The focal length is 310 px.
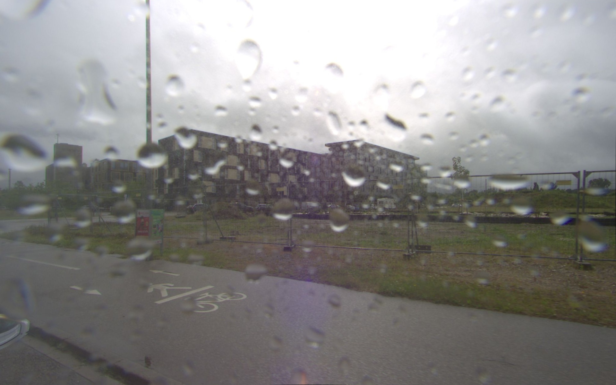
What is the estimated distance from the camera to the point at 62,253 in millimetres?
9157

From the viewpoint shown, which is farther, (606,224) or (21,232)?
(606,224)

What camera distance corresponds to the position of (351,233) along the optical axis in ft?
53.2

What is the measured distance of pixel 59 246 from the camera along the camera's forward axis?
10.6m

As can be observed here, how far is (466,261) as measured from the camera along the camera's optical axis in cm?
746

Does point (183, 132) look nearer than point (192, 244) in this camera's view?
No

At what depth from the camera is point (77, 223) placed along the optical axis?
20.3 m

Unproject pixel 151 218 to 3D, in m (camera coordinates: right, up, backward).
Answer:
(-3.90, -0.48, -7.85)

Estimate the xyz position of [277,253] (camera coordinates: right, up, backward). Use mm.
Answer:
(-840, -1465, -8659)

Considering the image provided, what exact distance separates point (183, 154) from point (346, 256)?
215ft

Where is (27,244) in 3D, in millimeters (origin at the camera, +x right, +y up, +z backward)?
(-10175, -1599, -11391)

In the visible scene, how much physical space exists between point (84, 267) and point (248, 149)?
70.1 metres

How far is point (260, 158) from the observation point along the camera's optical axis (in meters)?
77.9

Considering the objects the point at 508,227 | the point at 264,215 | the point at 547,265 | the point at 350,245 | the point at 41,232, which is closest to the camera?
the point at 547,265

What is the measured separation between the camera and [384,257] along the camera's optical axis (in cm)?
821

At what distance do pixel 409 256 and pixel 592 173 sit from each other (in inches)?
163

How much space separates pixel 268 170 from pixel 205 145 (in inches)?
711

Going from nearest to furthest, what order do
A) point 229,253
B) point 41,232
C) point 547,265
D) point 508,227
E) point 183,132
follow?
point 547,265, point 229,253, point 41,232, point 508,227, point 183,132

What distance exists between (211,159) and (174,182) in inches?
405

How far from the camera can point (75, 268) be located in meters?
7.01

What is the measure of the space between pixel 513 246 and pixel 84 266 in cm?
1214

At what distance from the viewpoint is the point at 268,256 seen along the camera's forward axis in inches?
322

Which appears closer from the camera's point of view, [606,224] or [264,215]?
[606,224]
